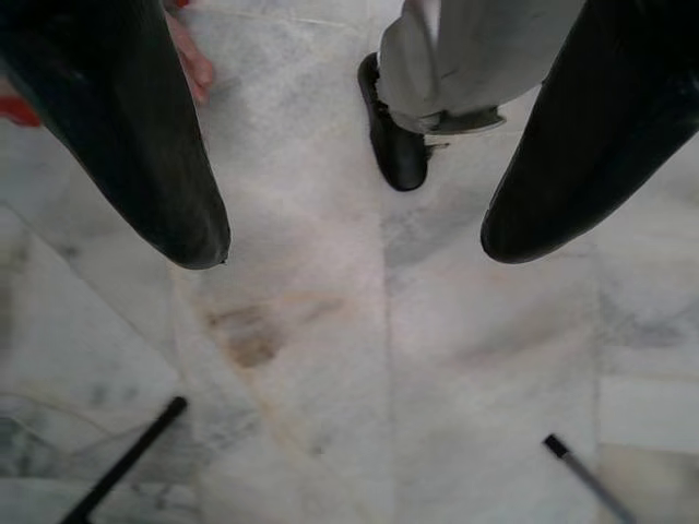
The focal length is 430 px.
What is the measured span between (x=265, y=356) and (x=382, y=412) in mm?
193

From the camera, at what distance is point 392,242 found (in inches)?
24.41

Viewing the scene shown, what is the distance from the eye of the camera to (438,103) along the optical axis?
0.269 metres

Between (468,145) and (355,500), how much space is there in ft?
1.812

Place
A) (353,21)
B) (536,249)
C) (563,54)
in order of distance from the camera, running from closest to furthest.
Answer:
(563,54)
(536,249)
(353,21)

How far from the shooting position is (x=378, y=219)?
615 millimetres

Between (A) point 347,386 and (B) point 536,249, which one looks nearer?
(B) point 536,249

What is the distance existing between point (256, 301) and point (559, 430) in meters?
0.494

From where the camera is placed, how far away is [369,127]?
23.38 inches

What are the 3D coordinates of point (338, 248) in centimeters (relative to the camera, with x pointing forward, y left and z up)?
(62.0, 1.5, 2.6)

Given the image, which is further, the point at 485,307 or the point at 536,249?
the point at 485,307

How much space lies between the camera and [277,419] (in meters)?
0.650

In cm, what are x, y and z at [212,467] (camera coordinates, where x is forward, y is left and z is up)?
(65.7, 20.6, -30.6)

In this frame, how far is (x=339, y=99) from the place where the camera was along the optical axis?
59.0 cm

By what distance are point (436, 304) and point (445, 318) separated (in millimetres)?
25

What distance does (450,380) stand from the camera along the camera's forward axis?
64.4cm

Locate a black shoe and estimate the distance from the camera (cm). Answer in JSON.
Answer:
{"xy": [392, 143], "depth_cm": 56.1}

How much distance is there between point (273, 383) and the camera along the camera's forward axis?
25.32 inches
